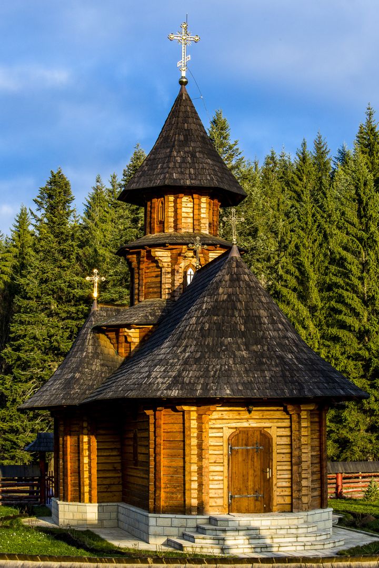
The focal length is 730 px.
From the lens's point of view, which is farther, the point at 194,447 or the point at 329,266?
the point at 329,266

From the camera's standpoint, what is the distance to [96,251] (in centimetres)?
4212

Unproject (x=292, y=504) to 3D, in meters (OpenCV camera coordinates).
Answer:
(2.05, 4.40, 14.53)

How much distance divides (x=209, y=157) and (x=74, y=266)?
1678cm

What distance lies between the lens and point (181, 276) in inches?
808

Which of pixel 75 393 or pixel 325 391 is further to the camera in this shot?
pixel 75 393

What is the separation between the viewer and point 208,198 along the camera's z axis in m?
21.4

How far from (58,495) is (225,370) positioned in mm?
7392

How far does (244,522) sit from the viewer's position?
13.7 m

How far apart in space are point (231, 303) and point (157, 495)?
4.21 metres

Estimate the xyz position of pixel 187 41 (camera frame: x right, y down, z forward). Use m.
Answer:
(-0.07, -7.54, 22.67)

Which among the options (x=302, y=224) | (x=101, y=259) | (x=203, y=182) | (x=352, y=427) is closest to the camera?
(x=203, y=182)

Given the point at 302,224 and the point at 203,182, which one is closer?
the point at 203,182

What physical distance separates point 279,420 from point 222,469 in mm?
1513

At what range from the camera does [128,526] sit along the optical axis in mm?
16312

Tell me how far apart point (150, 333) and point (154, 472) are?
190 inches

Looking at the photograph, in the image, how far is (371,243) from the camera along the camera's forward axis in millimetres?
31625

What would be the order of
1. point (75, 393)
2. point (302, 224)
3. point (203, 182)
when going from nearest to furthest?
point (75, 393) → point (203, 182) → point (302, 224)

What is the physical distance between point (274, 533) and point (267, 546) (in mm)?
489

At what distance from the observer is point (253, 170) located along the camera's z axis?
46.5 m

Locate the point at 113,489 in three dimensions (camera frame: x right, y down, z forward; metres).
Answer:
(-1.84, 5.00, 17.75)

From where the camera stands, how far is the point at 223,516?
46.1 ft

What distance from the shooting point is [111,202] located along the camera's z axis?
54156mm
